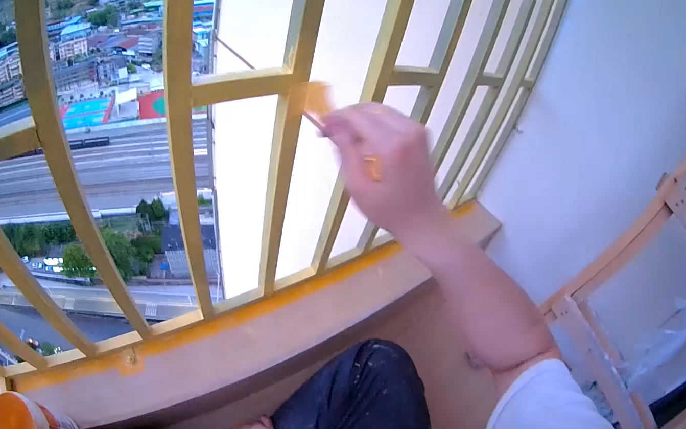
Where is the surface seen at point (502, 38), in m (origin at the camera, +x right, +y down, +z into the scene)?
(0.326, -0.339, 0.494)

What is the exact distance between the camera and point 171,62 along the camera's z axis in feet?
0.66

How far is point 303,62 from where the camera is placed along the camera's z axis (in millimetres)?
278

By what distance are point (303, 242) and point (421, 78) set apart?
658 millimetres

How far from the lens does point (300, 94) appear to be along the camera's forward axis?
0.30 m

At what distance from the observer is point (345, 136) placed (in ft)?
0.79

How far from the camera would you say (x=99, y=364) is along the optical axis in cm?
38.5

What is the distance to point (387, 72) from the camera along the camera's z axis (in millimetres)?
356

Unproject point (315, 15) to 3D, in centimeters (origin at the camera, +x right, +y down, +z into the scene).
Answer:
(-2.2, -18.3, 24.9)

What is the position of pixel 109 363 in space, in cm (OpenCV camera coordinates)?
(-40.0, 27.2, 39.4)

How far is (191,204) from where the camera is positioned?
313 millimetres

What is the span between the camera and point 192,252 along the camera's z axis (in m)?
0.37

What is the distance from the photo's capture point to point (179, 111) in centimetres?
23.5
